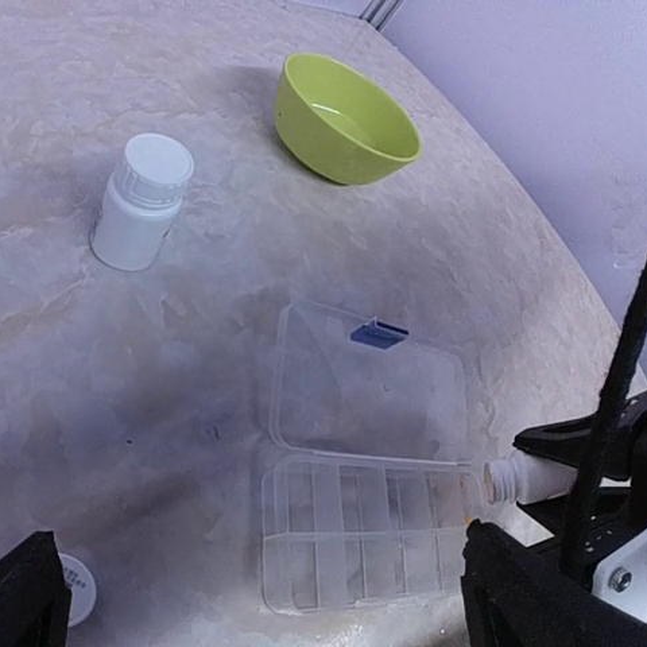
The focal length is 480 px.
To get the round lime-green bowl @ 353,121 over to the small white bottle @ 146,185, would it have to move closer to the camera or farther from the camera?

Closer

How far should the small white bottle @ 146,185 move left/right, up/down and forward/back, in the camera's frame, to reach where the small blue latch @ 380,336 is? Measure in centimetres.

10.6 centimetres to the right; 5.8 centimetres down; 7.6 centimetres forward

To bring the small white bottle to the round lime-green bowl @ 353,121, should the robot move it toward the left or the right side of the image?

Right

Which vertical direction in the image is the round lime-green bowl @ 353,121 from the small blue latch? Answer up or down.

Up

